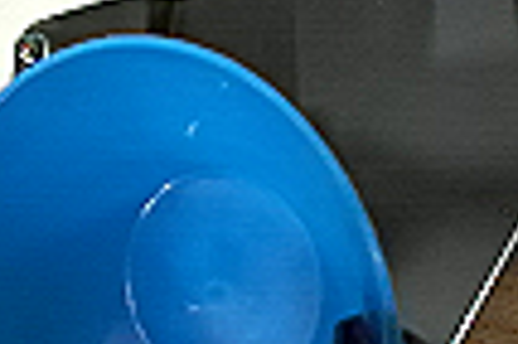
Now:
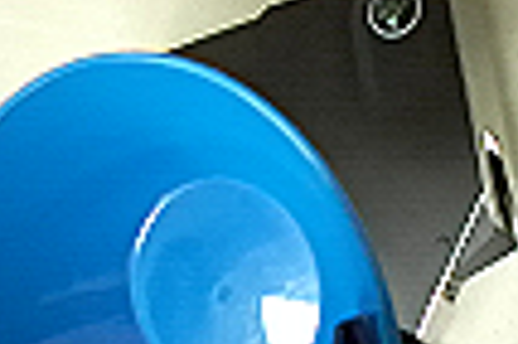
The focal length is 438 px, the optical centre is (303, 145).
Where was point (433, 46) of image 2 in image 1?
out of view
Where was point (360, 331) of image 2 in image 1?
on the gripper
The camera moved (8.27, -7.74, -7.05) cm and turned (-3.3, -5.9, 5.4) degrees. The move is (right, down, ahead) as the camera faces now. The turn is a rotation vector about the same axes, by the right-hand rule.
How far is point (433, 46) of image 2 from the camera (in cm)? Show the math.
In image 1: out of view, so can't triangulate
Depth by eye ≈ 43.7 cm
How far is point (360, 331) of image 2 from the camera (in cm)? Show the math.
In image 1: it moves with the camera, so can't triangulate
Depth by eye ≈ 11.2 cm
